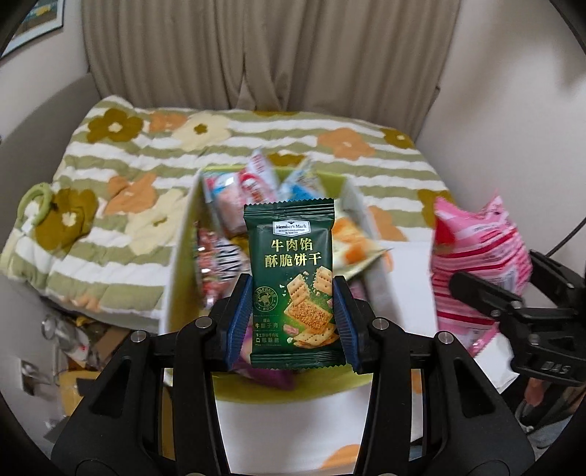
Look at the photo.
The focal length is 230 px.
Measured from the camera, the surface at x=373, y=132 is 115.0cm away.
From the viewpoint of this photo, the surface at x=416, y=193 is 86.5cm away.
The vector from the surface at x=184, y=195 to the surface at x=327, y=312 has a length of 70.9cm.
